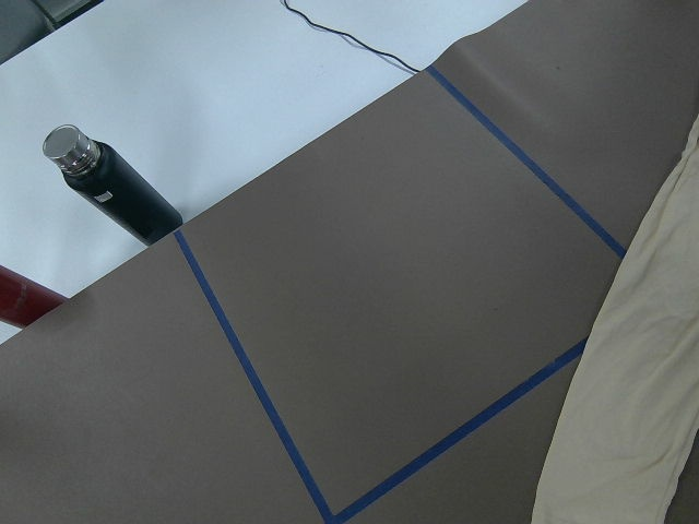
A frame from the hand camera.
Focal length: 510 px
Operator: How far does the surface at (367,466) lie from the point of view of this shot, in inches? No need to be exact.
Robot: 20 in
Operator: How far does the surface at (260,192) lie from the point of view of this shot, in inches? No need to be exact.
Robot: 26 in
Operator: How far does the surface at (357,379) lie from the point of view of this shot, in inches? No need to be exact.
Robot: 21 in
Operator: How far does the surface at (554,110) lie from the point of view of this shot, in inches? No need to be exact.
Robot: 24 in
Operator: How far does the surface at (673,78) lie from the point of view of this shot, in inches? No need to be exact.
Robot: 24 in
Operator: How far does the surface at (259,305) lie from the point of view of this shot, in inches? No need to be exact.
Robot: 23 in
